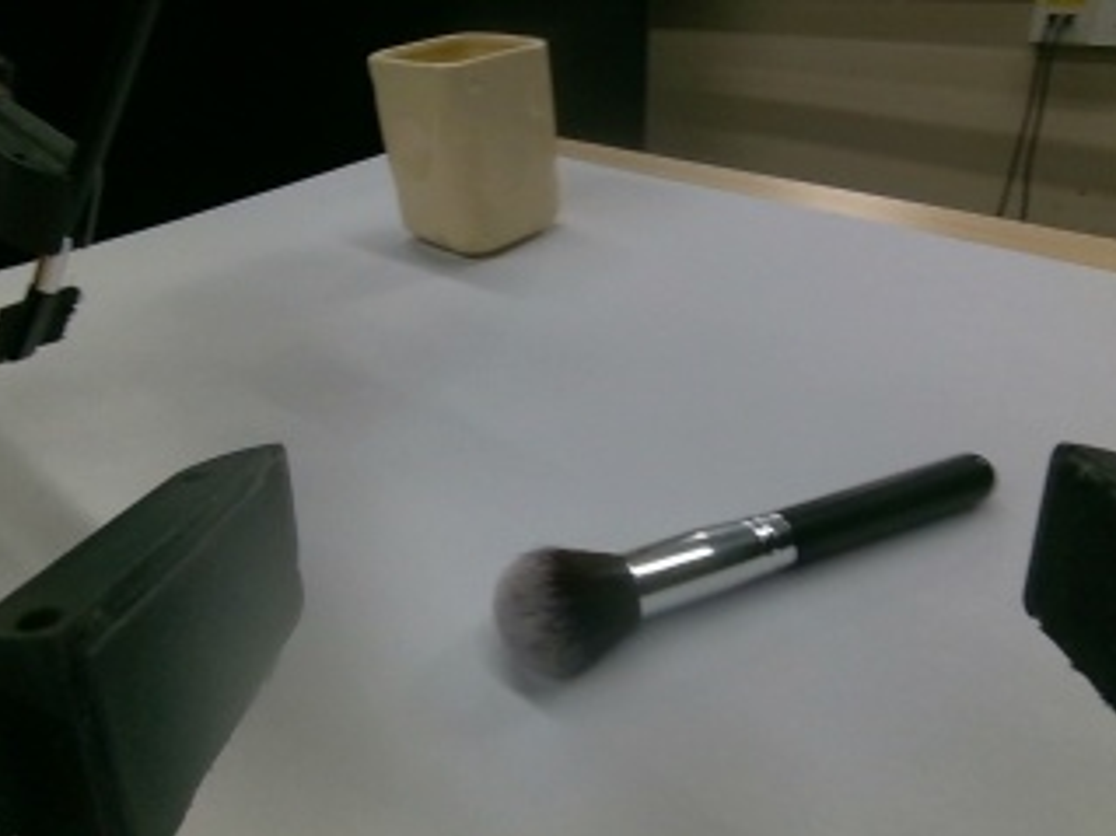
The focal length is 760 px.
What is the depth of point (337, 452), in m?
0.30
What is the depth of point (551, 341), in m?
0.36
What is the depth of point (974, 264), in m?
0.40
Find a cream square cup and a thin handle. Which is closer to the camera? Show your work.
Cream square cup: at (463, 85), depth ≈ 39.4 cm
Thin handle: at (907, 498), depth ≈ 23.6 cm
Depths: 23.6 < 39.4
Closer to the camera: thin handle
